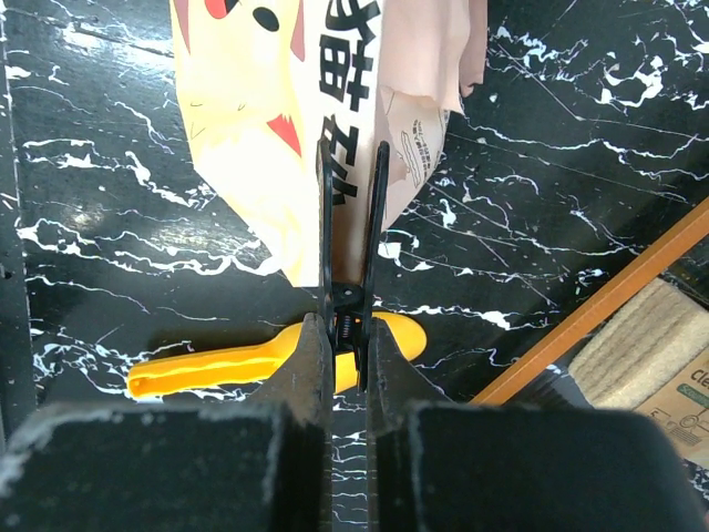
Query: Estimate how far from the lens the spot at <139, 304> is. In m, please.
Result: Its depth is about 0.33 m.
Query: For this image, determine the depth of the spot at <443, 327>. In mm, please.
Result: It's about 353 mm away.
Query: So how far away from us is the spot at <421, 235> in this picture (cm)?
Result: I'd say 32 cm.
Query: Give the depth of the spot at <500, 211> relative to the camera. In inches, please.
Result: Around 12 in.
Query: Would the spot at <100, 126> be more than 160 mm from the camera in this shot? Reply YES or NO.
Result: YES
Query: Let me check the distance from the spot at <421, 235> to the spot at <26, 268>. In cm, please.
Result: roughly 29 cm
